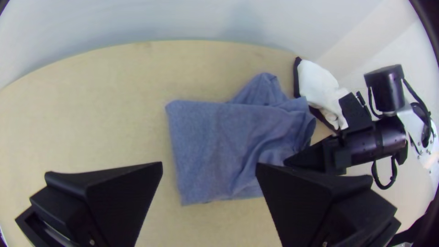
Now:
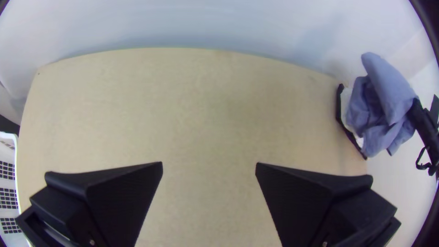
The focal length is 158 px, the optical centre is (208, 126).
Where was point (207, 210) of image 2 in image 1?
hidden
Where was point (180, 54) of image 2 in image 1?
[99, 55]
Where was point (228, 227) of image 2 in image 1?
[160, 236]
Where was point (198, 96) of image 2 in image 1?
[111, 95]
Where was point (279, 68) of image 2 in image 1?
[212, 48]
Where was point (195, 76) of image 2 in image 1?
[110, 75]
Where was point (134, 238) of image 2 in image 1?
on the gripper
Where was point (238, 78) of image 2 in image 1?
[158, 67]
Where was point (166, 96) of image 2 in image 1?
[82, 101]
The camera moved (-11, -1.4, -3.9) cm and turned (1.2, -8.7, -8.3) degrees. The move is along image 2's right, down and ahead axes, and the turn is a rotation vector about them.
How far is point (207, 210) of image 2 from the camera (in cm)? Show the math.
In image 1: hidden, so can't triangulate
Estimated depth ≈ 25.3 cm
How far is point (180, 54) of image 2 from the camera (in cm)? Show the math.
In image 1: (99, 55)
Lens distortion: too large to triangulate
Estimated depth ≈ 34.0 cm
